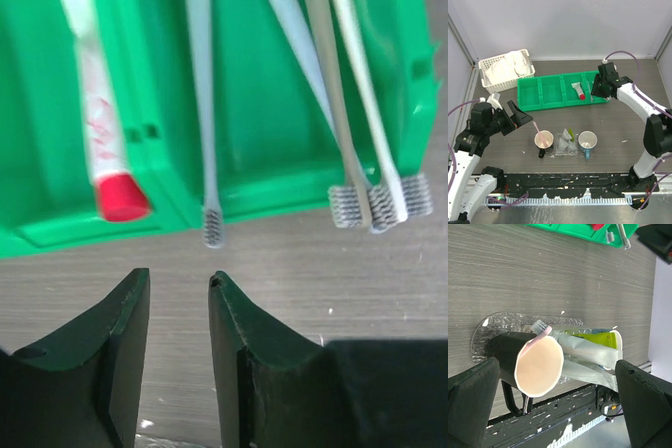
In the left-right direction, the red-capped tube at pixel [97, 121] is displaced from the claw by 4.3 cm left.
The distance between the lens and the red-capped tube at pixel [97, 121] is 21.6 cm.
